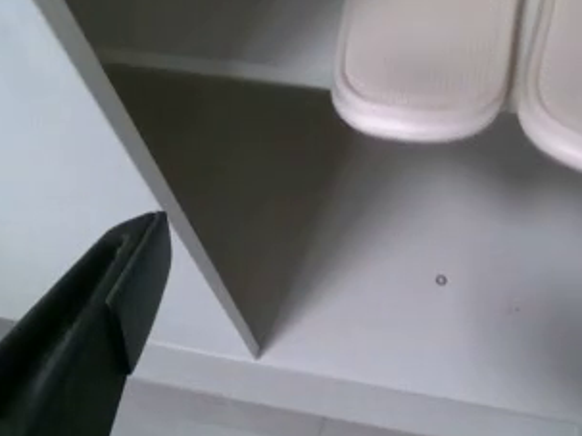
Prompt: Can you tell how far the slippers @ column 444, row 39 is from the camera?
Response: approx. 0.255 m

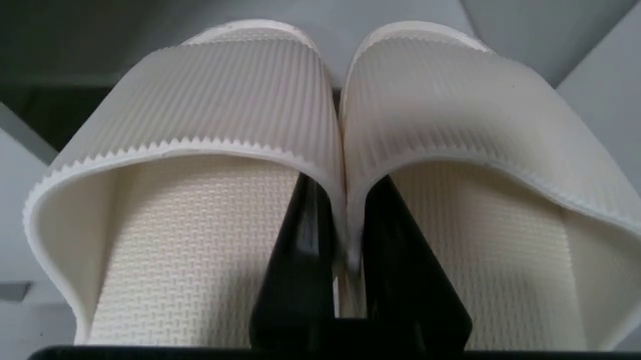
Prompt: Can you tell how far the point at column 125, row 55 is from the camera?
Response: approx. 0.226 m

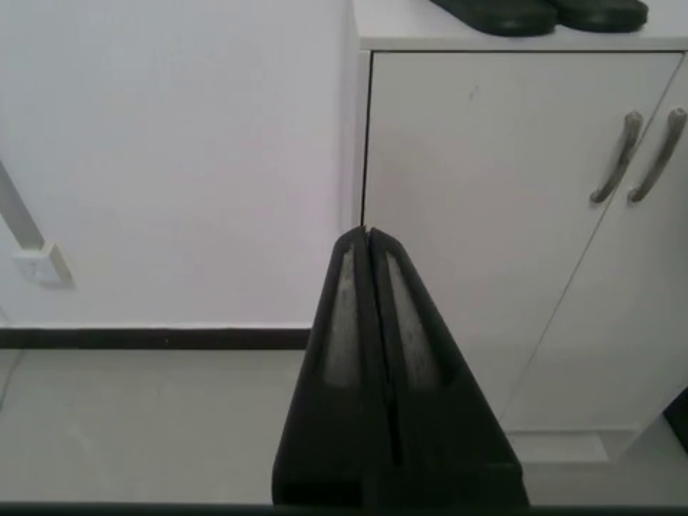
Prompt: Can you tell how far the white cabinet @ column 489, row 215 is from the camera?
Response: approx. 0.508 m

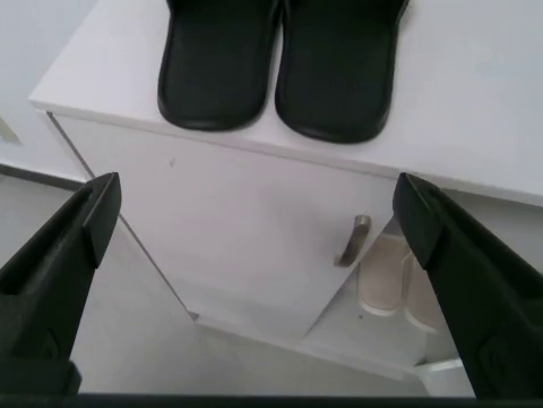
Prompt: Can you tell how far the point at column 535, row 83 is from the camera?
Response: approx. 0.287 m

